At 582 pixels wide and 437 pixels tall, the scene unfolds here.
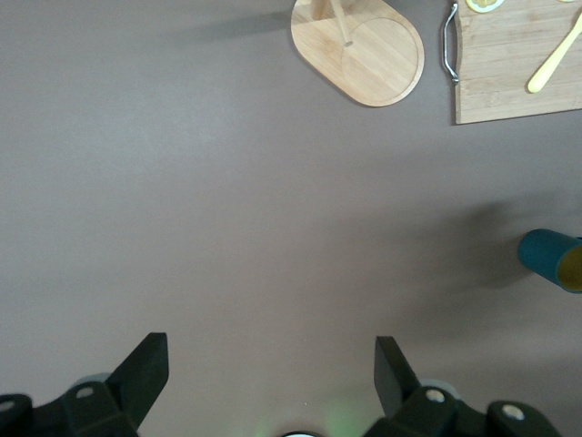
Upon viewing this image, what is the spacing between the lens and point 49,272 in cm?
61.3

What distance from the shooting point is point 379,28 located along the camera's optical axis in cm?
52.7

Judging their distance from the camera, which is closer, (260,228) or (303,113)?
(303,113)

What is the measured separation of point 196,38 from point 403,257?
1.606ft

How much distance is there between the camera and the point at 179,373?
2.172 feet

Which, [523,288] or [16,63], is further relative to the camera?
[523,288]

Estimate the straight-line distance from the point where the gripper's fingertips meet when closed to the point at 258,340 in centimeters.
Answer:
51.3

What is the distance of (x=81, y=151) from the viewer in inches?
22.39

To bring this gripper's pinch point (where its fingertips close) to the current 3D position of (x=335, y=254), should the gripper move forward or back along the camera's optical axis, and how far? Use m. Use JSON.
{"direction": "forward", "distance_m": 0.451}

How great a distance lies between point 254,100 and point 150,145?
0.600ft

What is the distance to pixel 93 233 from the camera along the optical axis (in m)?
0.599

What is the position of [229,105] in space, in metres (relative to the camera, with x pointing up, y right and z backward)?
(0.186, -0.102, -0.557)

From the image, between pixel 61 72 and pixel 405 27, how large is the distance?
53.2cm

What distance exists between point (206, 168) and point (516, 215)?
21.11 inches

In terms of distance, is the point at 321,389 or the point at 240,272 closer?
the point at 240,272

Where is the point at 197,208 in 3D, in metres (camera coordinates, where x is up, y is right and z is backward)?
(0.023, -0.162, -0.593)

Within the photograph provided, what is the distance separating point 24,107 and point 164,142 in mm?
223

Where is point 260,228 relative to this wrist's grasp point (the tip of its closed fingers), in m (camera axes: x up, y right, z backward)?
(0.051, -0.047, -0.439)

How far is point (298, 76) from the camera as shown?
55.0cm

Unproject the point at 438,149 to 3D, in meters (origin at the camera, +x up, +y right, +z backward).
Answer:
(0.120, 0.239, -0.579)

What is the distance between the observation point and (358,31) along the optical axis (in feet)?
1.731

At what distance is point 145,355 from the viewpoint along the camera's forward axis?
0.132 meters

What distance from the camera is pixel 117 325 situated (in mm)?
638

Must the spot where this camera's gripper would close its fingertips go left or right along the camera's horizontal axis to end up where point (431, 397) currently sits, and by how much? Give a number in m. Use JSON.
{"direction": "right", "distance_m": 0.052}

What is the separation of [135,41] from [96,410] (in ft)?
1.892
